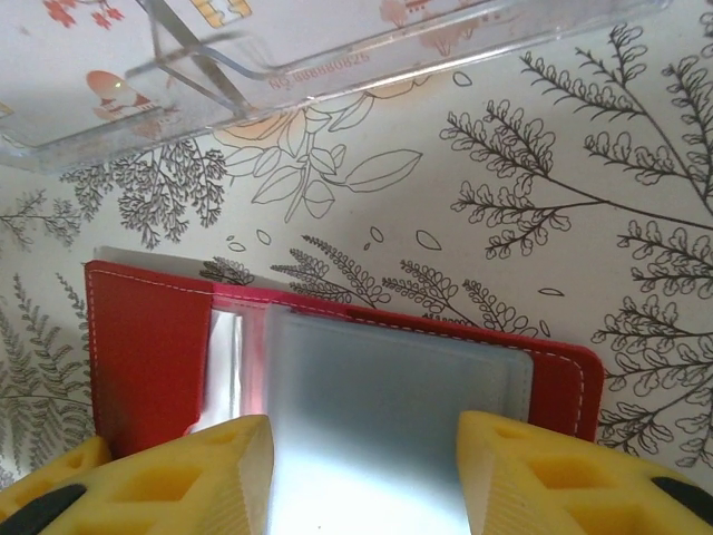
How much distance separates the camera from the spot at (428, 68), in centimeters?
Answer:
approx. 9.9 cm
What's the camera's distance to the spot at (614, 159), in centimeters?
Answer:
approx. 8.6 cm
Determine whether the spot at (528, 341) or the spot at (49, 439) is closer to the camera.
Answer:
the spot at (528, 341)
